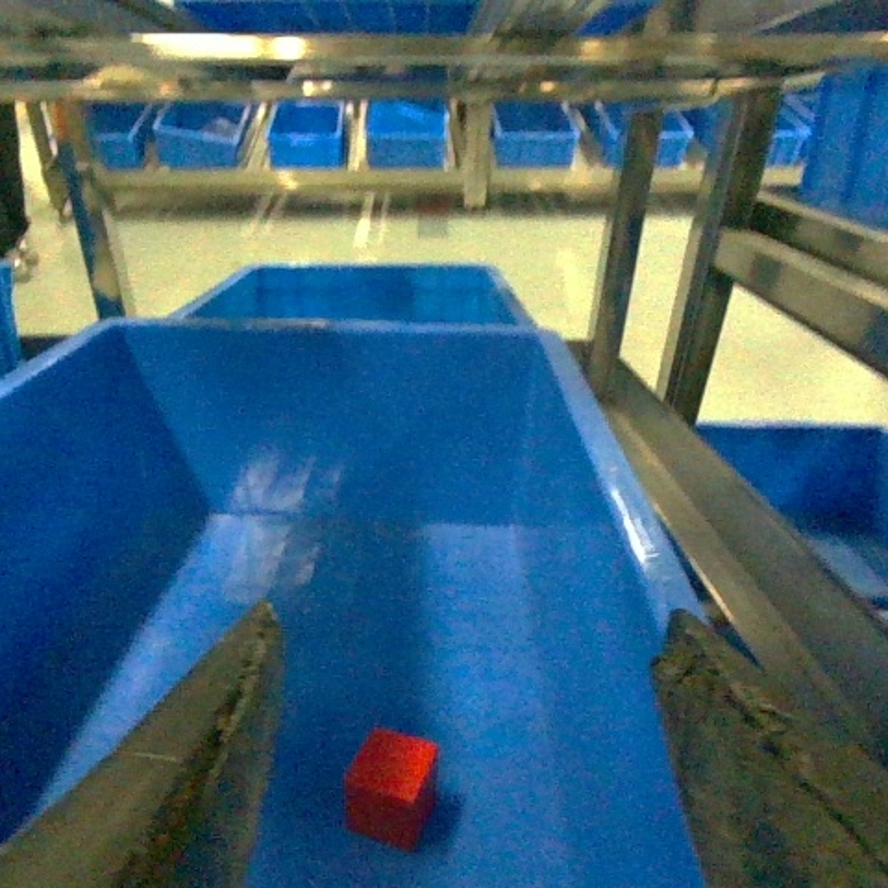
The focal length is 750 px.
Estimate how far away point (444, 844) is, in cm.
35.2
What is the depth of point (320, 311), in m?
0.994
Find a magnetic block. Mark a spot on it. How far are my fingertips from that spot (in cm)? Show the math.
Where the fingertips would meet: pixel (472, 630), depth ≈ 10.1 cm
Magnetic block: pixel (391, 787), depth ≈ 33.1 cm
Ahead = object depth - fingertip depth = 33.1 - 10.1 = 23.0 cm
Right of the fingertips ≈ -1.6 cm
Down from the fingertips ≈ 12.2 cm
Total distance = √(ahead² + right² + down²) = √(23.0² + (-1.6)² + 12.2²) = 26.1 cm
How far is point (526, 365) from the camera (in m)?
0.562
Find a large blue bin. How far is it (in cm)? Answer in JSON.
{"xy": [350, 463], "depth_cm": 61.0}
